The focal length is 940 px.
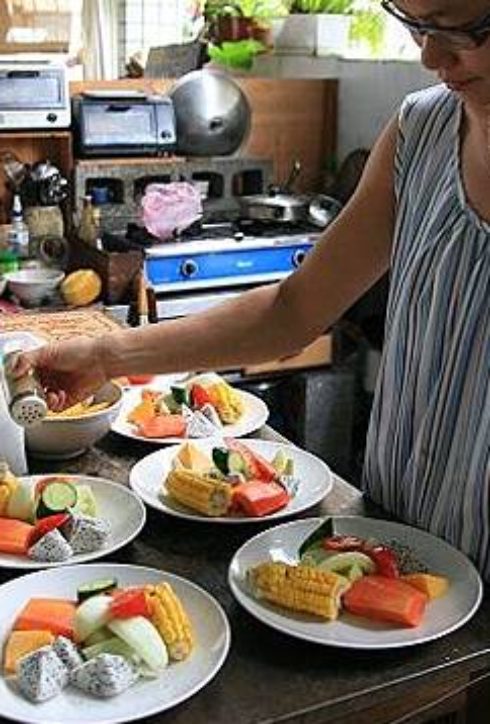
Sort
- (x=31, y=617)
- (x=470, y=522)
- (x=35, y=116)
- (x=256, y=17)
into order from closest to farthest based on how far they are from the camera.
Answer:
(x=31, y=617), (x=470, y=522), (x=35, y=116), (x=256, y=17)

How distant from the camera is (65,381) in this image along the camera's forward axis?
1319mm

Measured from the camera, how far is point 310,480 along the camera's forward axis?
4.06 ft

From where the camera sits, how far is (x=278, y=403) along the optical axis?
10.1 ft

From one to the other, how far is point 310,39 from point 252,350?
2.44 meters

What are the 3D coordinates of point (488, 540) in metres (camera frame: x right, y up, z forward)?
(0.27, -0.19, 1.07)

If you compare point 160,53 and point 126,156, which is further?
point 160,53

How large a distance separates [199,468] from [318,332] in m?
0.26

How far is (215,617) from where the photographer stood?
3.07 feet

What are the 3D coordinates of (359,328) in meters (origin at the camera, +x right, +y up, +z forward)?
(0.37, 0.11, 3.04)

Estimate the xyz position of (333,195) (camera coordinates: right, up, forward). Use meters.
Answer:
(0.32, 0.60, 3.34)

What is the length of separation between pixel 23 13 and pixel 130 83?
96.7 inches

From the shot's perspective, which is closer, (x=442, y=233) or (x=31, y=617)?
(x=31, y=617)

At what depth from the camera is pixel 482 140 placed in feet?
3.65

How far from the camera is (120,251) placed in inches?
103

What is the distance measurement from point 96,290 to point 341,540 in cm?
162

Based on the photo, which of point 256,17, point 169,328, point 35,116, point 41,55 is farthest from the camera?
point 41,55

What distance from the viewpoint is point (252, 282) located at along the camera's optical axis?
2.91 m

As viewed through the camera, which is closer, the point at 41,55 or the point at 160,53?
the point at 160,53

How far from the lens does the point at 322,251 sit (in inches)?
50.9

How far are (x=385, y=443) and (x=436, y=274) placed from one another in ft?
0.77

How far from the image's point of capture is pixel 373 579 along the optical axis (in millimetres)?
980

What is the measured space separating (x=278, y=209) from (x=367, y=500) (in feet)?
6.28
